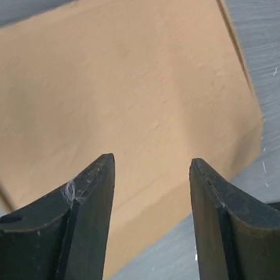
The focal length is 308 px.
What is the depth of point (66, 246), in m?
0.071
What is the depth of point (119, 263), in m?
0.266
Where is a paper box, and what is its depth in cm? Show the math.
Pixel: (90, 84)
Edges: (57, 7), (143, 249)
Apparent span = √((143 − 57)² + (249 − 7)²) = 257 px
Actual span ≈ 21.7 cm
Depth = focal length × actual span ÷ apparent span = 308 × 21.7 ÷ 257 = 26.0 cm
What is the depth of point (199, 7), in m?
0.294
